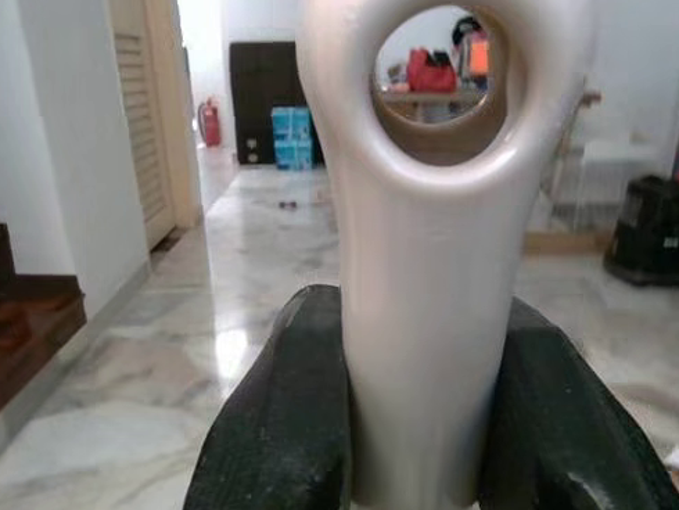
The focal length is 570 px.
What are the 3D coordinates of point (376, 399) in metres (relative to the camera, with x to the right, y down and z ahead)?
(0.005, 0.018, 0.069)

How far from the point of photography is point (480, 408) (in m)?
0.070

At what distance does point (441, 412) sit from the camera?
0.224 ft

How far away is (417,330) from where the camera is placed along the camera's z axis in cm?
6.3

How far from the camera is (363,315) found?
0.216 ft

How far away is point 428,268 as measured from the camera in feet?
0.197

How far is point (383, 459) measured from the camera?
73mm

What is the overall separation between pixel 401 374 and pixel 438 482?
0.066ft

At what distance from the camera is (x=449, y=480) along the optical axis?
0.075 meters

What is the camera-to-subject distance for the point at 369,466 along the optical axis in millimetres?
74

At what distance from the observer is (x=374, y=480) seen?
75mm

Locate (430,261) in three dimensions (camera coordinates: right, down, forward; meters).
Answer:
(0.010, 0.001, 0.060)

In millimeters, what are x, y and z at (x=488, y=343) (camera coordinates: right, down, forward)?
(18, 10, 66)
